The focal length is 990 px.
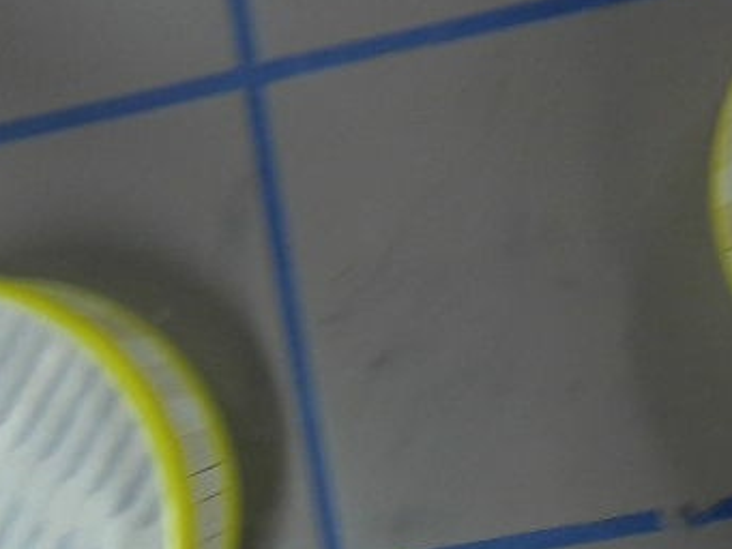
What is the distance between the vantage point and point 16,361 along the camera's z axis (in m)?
0.466

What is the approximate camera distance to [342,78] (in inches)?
18.68

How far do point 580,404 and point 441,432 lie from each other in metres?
0.066

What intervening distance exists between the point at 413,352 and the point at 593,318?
8.5 cm

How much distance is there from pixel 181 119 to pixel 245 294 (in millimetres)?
89

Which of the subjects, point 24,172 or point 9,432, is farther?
point 24,172

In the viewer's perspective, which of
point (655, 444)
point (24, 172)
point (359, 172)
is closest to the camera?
point (655, 444)

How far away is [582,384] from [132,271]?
220mm

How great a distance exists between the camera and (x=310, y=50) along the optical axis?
1.569 feet

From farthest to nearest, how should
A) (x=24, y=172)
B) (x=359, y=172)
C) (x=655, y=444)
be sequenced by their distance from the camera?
(x=24, y=172) > (x=359, y=172) > (x=655, y=444)

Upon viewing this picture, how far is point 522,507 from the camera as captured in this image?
1.475ft

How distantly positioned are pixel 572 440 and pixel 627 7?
0.200m

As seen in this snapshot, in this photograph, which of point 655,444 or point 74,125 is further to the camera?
point 74,125

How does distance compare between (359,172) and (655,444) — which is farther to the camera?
(359,172)

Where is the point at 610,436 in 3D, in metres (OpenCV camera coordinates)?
(0.112, 0.074, 0.444)

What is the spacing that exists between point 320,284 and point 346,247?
21 mm

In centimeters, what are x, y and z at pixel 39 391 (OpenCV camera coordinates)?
(-14.7, 5.3, 46.4)

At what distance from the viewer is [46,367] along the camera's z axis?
463 millimetres

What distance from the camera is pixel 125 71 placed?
19.46 inches

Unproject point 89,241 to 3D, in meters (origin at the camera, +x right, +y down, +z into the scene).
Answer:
(-0.131, -0.015, 0.494)

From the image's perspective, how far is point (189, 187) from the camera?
486mm

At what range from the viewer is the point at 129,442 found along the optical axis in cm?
45.6

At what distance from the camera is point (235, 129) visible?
0.483 meters
